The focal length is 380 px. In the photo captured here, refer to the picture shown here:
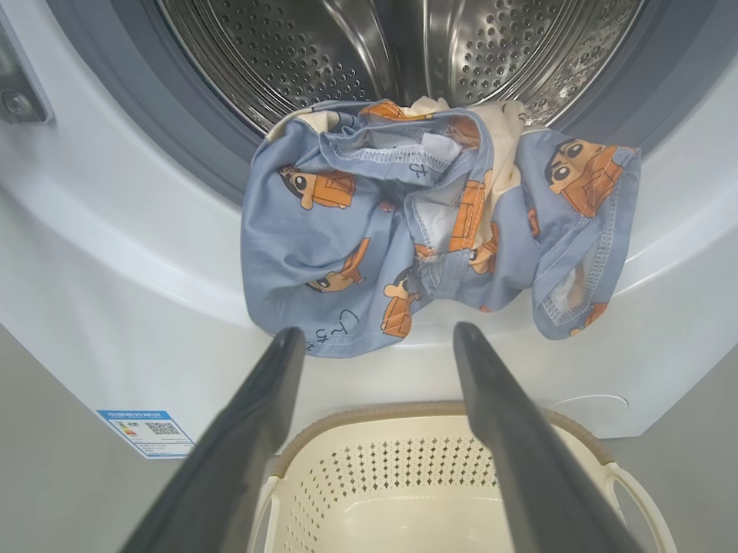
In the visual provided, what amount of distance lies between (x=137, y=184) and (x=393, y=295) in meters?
0.154

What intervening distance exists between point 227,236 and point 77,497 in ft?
1.276

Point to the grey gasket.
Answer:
(152, 115)

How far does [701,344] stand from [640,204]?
162 millimetres

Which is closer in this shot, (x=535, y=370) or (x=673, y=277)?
(x=673, y=277)

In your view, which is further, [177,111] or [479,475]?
[479,475]

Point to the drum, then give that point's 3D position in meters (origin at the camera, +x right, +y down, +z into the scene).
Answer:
(397, 46), at (0.034, -0.287, 0.456)

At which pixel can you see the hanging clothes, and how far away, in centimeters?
(437,223), 21.2 centimeters

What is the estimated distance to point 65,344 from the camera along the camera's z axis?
0.277 meters

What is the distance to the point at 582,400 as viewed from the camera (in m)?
0.348

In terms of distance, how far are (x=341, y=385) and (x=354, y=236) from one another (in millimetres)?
158

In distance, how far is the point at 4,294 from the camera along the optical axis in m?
0.241

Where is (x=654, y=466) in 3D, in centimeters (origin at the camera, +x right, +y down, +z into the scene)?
(32.3, 21.7, 40.6)

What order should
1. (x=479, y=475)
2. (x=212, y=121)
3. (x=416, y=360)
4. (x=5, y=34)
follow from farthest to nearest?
(x=479, y=475) → (x=416, y=360) → (x=212, y=121) → (x=5, y=34)

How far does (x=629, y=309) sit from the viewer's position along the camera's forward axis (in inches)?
10.20

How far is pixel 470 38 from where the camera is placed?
0.458 meters

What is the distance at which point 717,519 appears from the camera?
1.189ft

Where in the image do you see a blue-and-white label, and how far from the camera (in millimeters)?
[144,433], 379 millimeters

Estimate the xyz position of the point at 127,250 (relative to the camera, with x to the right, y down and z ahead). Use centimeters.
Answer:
(-14.6, -1.6, 23.3)

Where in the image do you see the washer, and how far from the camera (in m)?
(90, 253), 0.221 m

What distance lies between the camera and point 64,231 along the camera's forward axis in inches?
8.38

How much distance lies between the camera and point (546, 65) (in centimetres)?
46.2
